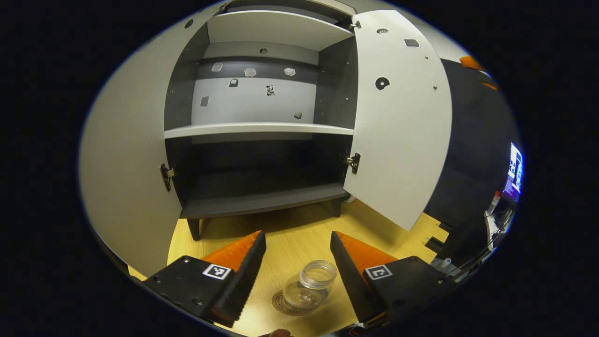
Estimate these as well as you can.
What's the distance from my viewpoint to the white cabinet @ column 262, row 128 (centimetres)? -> 27.6 cm or so.
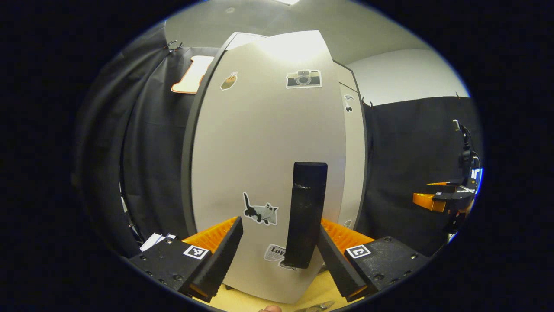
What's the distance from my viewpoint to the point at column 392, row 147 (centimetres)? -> 52.2 cm or so.
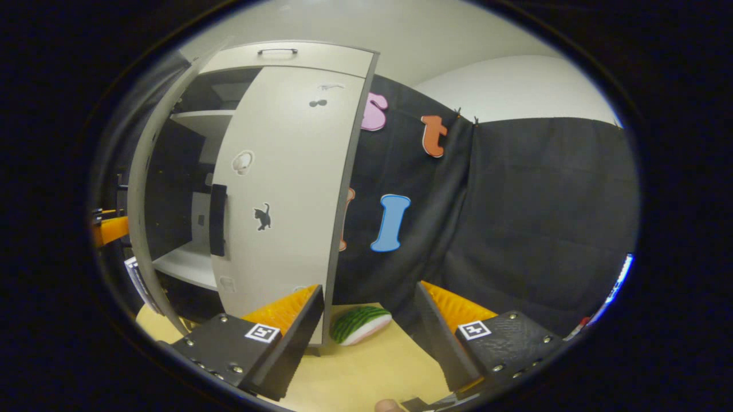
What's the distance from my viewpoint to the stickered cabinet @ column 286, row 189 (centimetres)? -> 30.5 cm or so.
